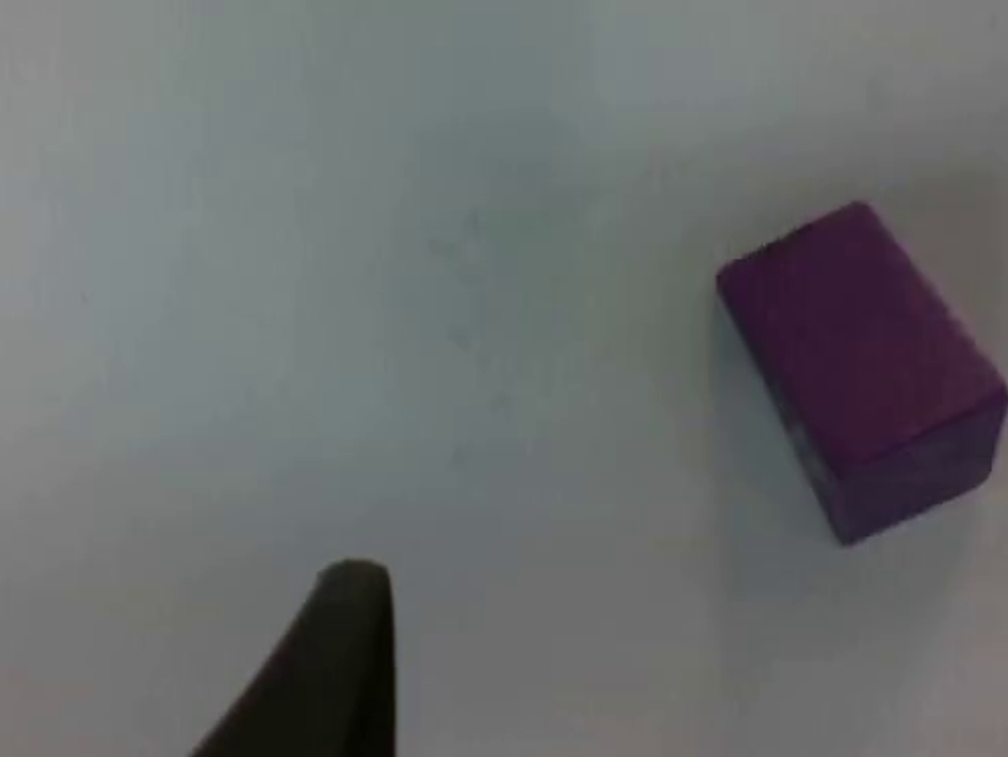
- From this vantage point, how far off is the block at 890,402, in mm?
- 191 mm.
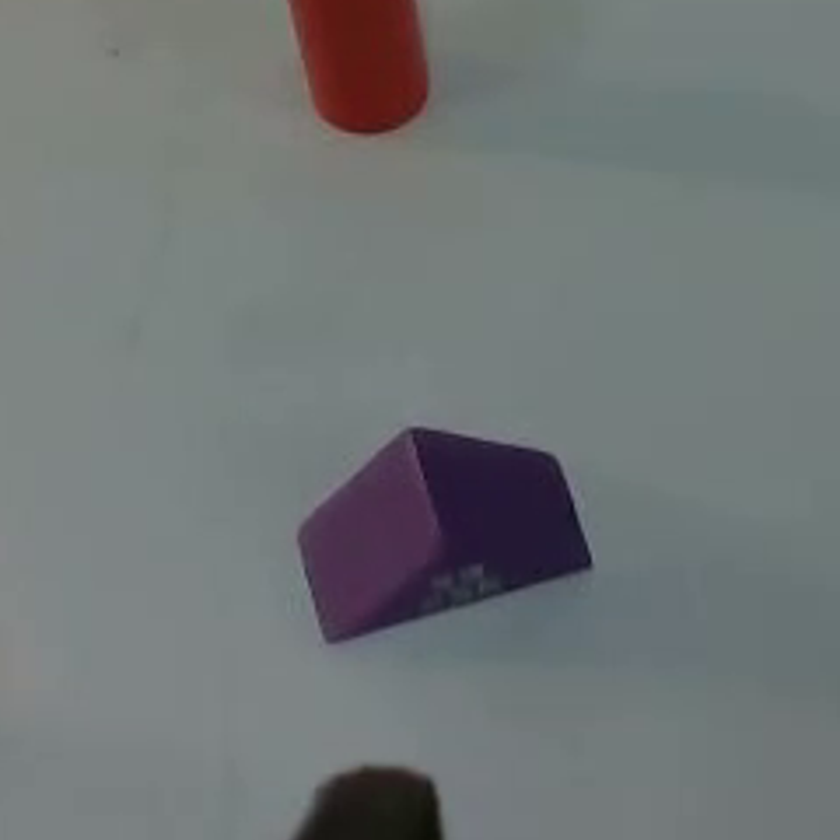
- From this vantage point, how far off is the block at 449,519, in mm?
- 423 mm.
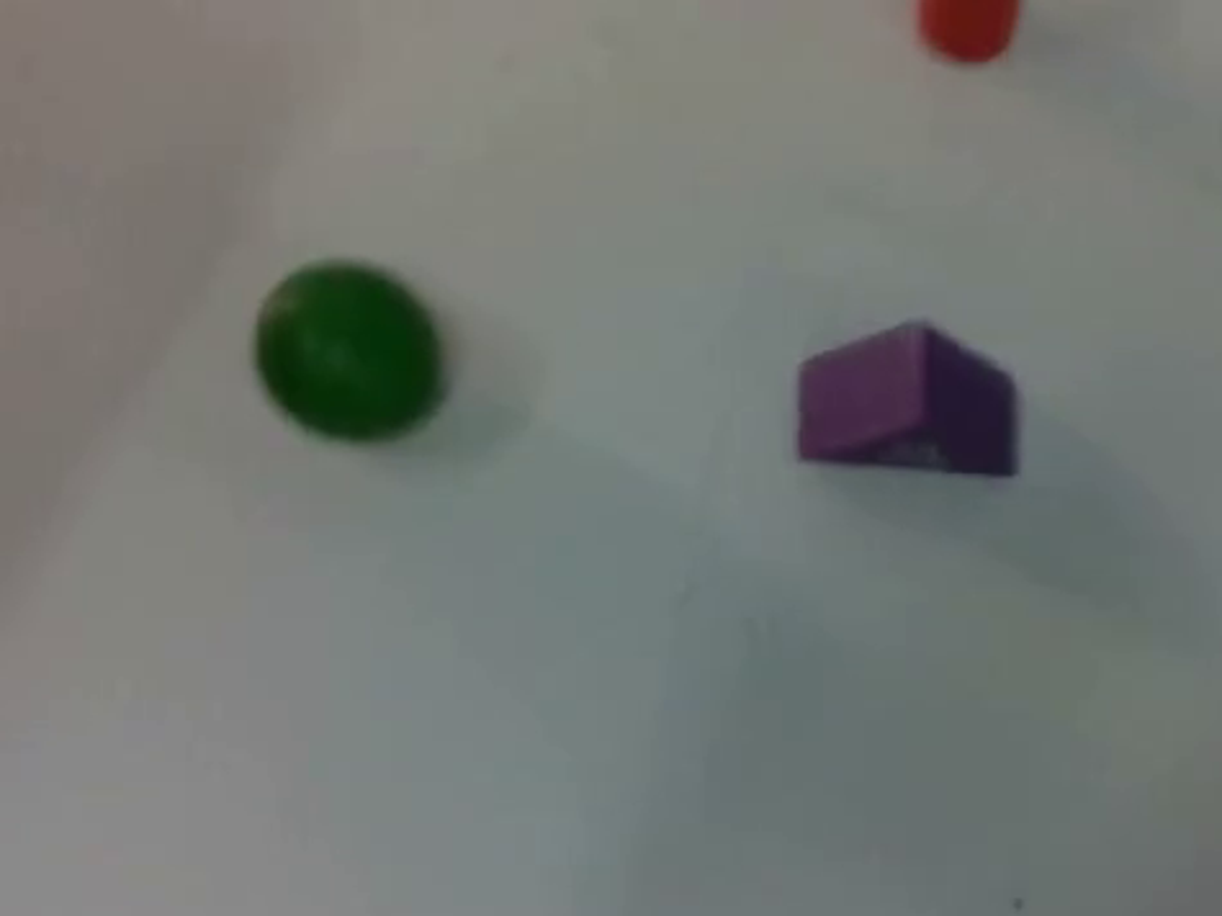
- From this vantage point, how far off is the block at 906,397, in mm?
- 386 mm.
